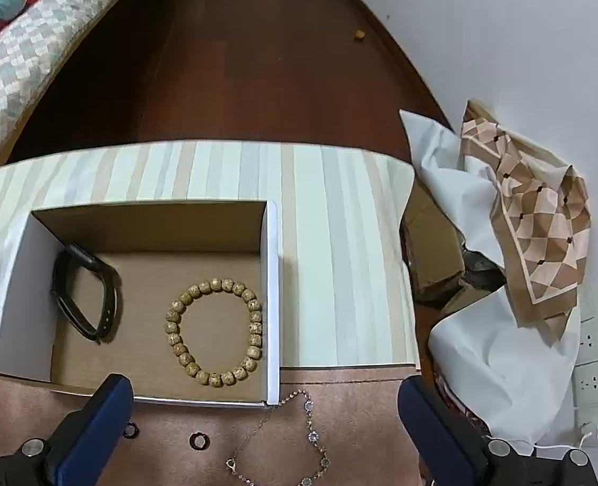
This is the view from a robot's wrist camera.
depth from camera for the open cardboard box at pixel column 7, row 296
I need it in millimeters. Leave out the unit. 147
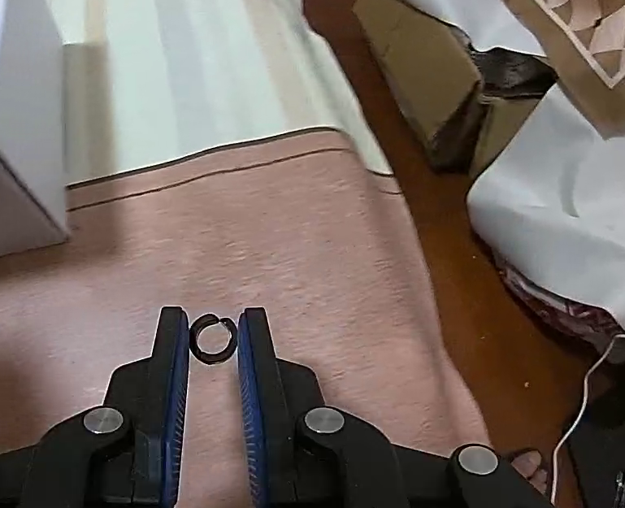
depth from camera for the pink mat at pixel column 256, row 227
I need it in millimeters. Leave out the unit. 185
